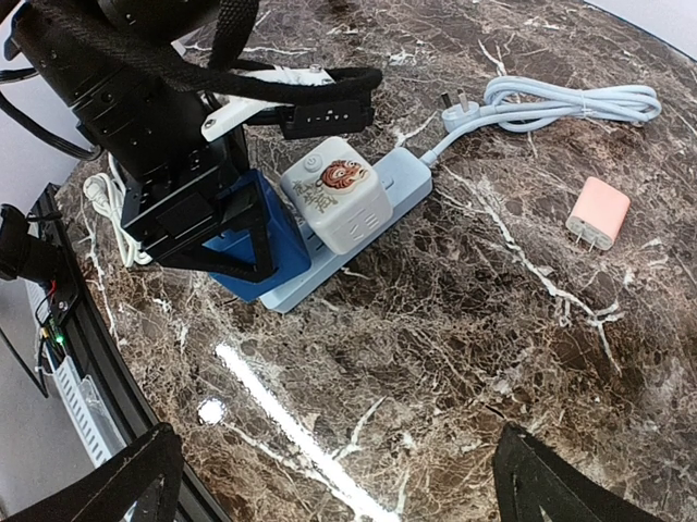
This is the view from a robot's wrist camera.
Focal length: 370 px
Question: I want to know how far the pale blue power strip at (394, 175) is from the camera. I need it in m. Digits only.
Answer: 0.298

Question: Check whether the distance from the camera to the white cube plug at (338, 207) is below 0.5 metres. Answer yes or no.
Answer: yes

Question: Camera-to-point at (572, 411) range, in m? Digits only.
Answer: 0.222

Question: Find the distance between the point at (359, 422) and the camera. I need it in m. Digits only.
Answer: 0.269

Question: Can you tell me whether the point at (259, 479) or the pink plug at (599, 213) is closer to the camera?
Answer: pink plug at (599, 213)

